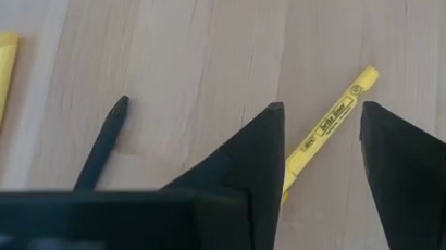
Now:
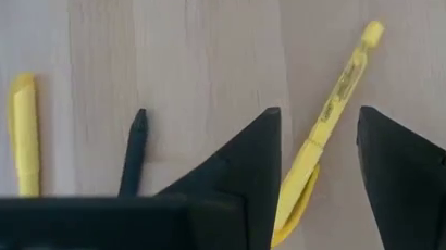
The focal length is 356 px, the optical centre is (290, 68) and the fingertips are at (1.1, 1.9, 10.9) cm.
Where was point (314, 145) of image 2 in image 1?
[289, 171]
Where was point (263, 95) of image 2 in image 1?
[250, 109]
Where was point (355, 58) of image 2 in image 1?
[345, 98]
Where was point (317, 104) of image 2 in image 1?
[299, 133]
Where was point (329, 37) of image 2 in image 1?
[325, 71]
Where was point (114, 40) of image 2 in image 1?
[114, 20]
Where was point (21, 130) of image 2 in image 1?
out of view
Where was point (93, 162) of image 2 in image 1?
[59, 137]
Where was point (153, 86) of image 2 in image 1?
[143, 74]
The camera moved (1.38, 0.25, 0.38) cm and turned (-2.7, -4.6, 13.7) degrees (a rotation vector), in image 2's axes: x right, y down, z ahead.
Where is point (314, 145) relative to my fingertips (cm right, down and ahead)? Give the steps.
Match in image 1: (289, 171)
Lens distortion: small
Without the rotation = (289, 171) rotated by (2.7, 4.6, -13.7) degrees = (340, 148)
Parallax in x = 340 − 314 = 26 px
Pixels from centre = 340 − 290 = 50 px
Depth = (focal length × move right − pixels from centre × move ahead) ÷ parallax = (356 × 1.38 − 50 × 0.38) ÷ 26 = (491.28 − 19) ÷ 26 = 472.28 ÷ 26 = 18.2 cm
Right of the camera = (x − centre x) × depth ÷ focal length = (314 − 290) × 18.2 ÷ 356 = 1.2 cm
Down from the camera = (y − centre y) × depth ÷ focal length = (145 − 68) × 18.2 ÷ 356 = 3.9 cm
From the fingertips = (right, down, depth) − fingertips = (1.2, 3.9, 18.2) − (1.1, 1.9, 10.9) = (0.1, 2.0, 7.3) cm
If I closed now, would that point be between the fingertips? no
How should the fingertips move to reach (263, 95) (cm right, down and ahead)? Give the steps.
Match in image 1: (250, 109)
Lens distortion: small
Without the rotation = (250, 109) rotated by (2.7, 4.6, -13.7) degrees = (287, 97)
Parallax in x = 287 − 263 = 24 px
Pixels from centre = 287 − 290 = -3 px
Depth = (focal length × move right − pixels from centre × move ahead) ÷ parallax = (356 × 1.38 − (-3) × 0.38) ÷ 24 = (491.28 − (-1.14)) ÷ 24 = 492.42 ÷ 24 = 20.5 cm
Right of the camera = (x − centre x) × depth ÷ focal length = (263 − 290) × 20.5 ÷ 356 = -1.6 cm
Down from the camera = (y − centre y) × depth ÷ focal length = (95 − 68) × 20.5 ÷ 356 = 1.6 cm
From the fingertips = (right, down, depth) − fingertips = (-1.6, 1.6, 20.5) − (1.1, 1.9, 10.9) = (-2.7, -0.3, 9.6) cm
If I closed now, would that point be between the fingertips? no
